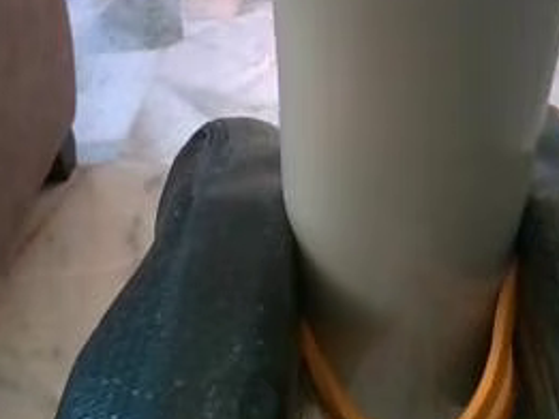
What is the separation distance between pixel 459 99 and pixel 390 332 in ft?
0.078

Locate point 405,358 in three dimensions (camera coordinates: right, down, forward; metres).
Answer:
(0.011, 0.013, 0.078)

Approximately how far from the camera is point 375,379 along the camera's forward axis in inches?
3.12

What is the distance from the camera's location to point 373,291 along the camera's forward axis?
0.073m

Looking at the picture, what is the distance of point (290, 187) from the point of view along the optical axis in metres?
0.072

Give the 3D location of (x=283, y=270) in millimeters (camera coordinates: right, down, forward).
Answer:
(0, 5, 70)

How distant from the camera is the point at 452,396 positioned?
0.081m

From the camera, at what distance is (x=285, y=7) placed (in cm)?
6.2

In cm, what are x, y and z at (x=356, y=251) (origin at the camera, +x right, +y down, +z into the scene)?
(0.6, 0.3, 7.0)

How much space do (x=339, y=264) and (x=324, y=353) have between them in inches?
0.41

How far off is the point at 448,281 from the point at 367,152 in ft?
0.049

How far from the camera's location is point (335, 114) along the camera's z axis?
63 mm

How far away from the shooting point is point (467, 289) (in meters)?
0.073

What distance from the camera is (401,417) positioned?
0.082 meters

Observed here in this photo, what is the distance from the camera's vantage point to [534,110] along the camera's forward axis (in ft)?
0.214

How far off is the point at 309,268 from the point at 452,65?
23 mm
